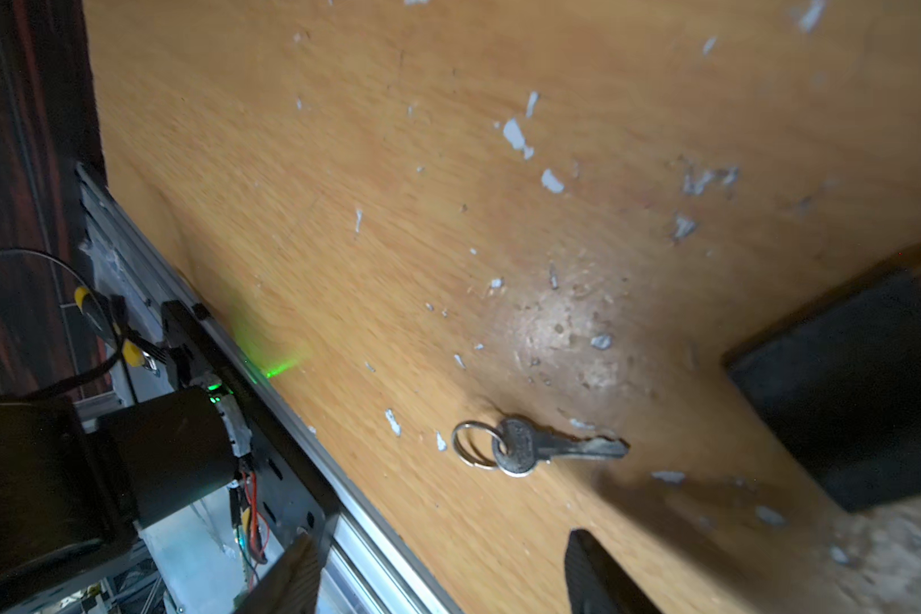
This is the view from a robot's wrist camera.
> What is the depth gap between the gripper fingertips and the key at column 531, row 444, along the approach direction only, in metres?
0.028 m
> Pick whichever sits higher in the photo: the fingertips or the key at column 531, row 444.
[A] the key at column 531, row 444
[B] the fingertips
[A]
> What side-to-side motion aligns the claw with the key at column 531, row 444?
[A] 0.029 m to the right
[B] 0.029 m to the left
[A]
